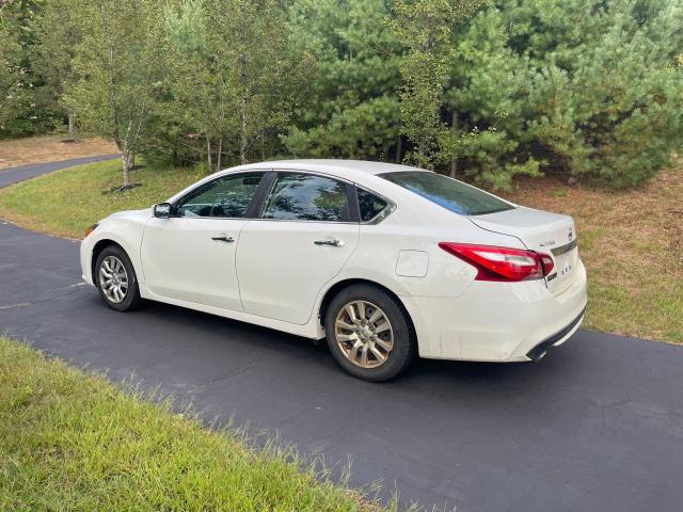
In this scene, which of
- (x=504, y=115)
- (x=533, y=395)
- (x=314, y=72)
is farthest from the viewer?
(x=314, y=72)

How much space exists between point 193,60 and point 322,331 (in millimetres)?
10800

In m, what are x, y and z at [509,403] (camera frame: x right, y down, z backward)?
(1.13, 0.99, -3.97)

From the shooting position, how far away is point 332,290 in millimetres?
4441

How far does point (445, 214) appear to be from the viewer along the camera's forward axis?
13.4 ft

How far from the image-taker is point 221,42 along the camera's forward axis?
1212 centimetres

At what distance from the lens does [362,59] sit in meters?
11.1

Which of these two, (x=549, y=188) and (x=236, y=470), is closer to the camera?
(x=236, y=470)

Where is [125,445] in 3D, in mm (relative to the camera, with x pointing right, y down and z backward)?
(-1121, 983, -3070)

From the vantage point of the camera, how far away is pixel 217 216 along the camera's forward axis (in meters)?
5.20

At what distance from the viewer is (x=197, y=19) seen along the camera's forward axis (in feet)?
48.3

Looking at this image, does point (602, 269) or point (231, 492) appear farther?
point (602, 269)

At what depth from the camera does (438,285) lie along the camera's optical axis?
12.8 ft

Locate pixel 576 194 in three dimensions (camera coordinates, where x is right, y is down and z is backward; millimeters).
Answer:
(4170, -1087, -10484)

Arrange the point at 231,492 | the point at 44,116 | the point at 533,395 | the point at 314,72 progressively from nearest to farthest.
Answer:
the point at 231,492, the point at 533,395, the point at 314,72, the point at 44,116

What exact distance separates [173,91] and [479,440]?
1350 centimetres

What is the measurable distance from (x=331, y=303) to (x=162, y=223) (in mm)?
2038

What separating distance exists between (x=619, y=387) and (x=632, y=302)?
2.57 metres

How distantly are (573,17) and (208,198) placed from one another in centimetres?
787

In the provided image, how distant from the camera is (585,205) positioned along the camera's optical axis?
9969mm

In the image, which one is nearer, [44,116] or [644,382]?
[644,382]

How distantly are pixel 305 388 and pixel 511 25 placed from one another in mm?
8603

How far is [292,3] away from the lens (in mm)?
13688
